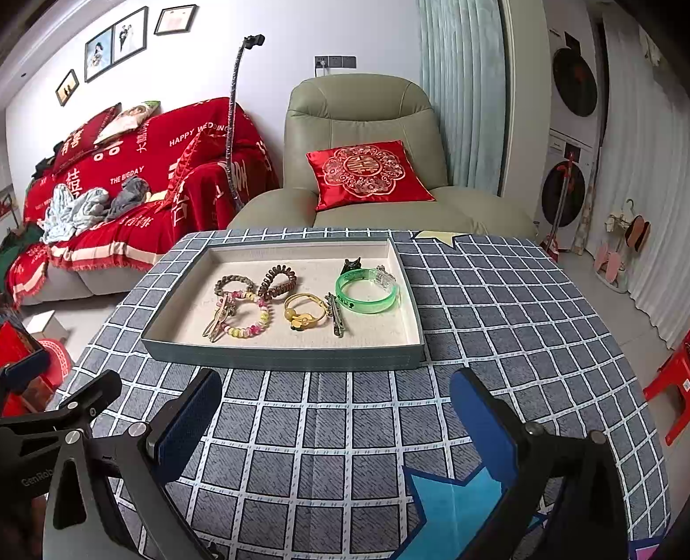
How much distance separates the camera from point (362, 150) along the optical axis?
1002 mm

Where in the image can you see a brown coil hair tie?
[278,282]

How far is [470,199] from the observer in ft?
2.88

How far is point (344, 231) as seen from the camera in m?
0.49

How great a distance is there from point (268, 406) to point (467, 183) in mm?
1279

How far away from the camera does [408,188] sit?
91.3cm

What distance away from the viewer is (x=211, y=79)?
1.24 m

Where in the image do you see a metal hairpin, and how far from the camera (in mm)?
(337,317), 292 mm

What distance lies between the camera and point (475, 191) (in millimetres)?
935

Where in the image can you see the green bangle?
(368, 290)

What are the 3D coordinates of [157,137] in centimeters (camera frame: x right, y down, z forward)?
(-111.0, -88.1, 117.7)

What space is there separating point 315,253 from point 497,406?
35.6 centimetres

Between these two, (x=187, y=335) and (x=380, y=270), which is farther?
(x=380, y=270)

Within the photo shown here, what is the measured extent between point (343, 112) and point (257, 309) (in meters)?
1.15

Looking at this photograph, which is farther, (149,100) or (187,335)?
(149,100)

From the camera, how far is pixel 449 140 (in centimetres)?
118.4

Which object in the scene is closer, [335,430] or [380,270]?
[335,430]

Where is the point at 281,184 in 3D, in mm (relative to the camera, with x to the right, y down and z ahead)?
(-404, -618, 1635)

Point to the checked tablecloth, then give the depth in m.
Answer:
(351, 433), 0.191 m

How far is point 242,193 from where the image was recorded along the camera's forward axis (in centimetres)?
112.6

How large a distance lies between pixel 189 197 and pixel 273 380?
84.6 centimetres

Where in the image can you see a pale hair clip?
(219, 321)

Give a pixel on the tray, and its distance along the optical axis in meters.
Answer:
(280, 352), 0.224 meters
